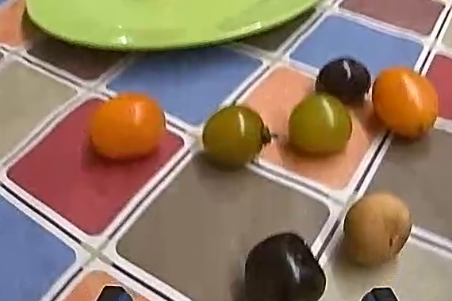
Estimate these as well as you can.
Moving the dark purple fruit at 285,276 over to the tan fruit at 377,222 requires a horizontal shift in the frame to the right.
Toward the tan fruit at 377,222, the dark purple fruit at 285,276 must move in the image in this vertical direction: up.
